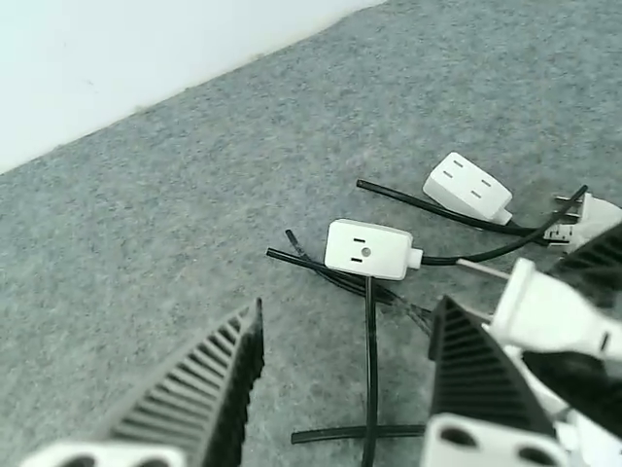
Relative to the camera, pixel (17, 447) sits at a depth of 10 inches.
Looking through the camera, pixel (204, 283) is about 11 inches away.
As far as I can tell, pixel (338, 333) is 10 inches from the camera.
